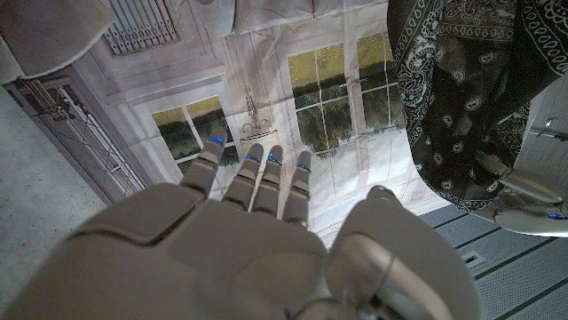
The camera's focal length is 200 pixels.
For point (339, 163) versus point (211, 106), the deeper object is point (339, 163).
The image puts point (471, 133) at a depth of 0.319 meters.
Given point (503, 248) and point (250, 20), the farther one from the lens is point (503, 248).
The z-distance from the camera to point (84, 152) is 0.453 meters.
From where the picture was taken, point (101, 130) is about 0.451 meters away.
